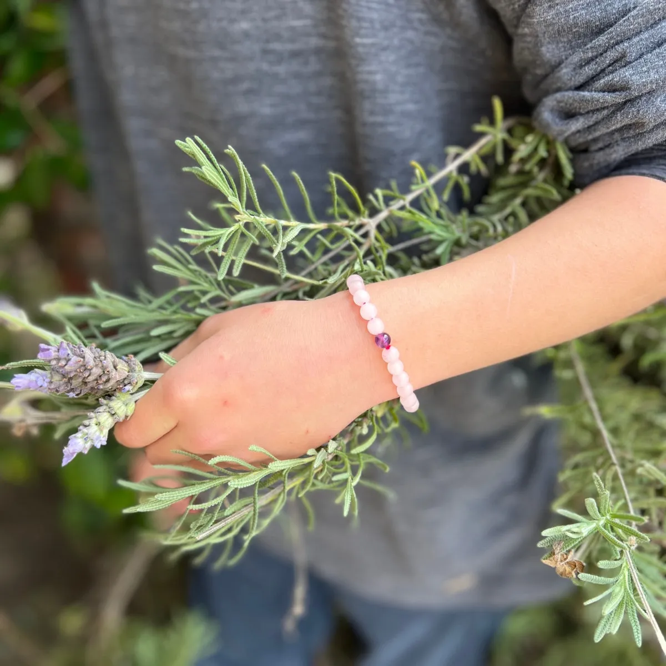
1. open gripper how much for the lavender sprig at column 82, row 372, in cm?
Around 1.9cm.
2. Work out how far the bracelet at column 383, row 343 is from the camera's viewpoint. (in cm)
Around 36.4cm.
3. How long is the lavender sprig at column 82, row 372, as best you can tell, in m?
Around 0.048m.
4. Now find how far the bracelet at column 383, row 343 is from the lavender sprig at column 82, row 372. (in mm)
Around 118mm.
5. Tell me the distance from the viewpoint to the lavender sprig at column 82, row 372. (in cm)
Around 33.8cm.
